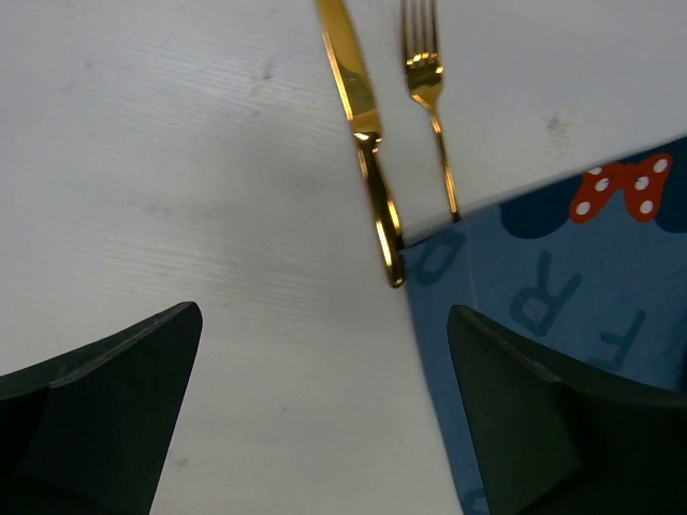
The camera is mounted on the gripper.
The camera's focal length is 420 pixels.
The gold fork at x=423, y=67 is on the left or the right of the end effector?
Right, as far as I can tell.
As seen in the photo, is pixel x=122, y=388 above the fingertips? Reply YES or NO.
NO.
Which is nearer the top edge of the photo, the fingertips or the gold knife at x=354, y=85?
The gold knife at x=354, y=85 is closer to the top edge than the fingertips.
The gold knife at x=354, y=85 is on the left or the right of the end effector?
Right, as far as I can tell.
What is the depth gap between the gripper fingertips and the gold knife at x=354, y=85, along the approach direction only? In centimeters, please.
15.8 cm forward.
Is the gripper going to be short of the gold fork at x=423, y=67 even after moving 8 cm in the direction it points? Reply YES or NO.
YES
